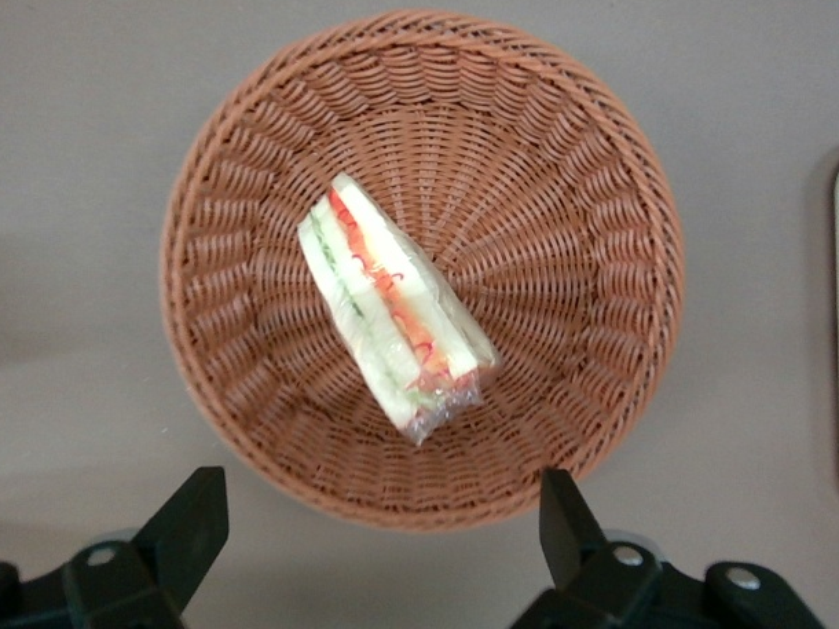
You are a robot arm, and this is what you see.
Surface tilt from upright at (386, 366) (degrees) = 59 deg
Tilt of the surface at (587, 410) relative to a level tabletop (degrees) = 57 deg
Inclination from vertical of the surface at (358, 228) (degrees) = 51 deg
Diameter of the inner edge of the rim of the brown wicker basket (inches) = 10.9 in
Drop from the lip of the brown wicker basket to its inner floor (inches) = 2.0 in
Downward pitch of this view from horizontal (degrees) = 79 deg
